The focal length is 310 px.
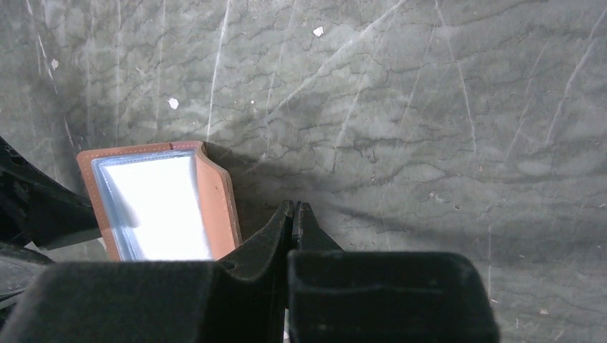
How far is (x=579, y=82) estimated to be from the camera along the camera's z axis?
0.336ft

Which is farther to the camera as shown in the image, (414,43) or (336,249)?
(414,43)

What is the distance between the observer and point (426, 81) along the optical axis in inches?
4.78

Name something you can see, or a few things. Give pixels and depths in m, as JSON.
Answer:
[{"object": "card", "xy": [161, 214], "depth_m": 0.191}]

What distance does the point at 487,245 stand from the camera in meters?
0.131

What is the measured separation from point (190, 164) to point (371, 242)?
0.360ft

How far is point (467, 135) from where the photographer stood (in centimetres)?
12.1

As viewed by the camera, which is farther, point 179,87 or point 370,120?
point 179,87

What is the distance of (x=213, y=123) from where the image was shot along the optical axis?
0.567 ft

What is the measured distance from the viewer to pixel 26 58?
23.0 cm

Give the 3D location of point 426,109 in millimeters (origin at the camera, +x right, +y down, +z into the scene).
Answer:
(47, -24, 125)

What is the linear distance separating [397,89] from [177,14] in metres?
0.121

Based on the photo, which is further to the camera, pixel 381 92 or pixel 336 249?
pixel 381 92

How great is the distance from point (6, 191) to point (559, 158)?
0.987ft

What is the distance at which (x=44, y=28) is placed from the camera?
0.210 m

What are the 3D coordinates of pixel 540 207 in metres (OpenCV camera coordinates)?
(0.089, 0.014, 0.118)

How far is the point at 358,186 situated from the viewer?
0.484ft

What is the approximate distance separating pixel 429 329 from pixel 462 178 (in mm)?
111
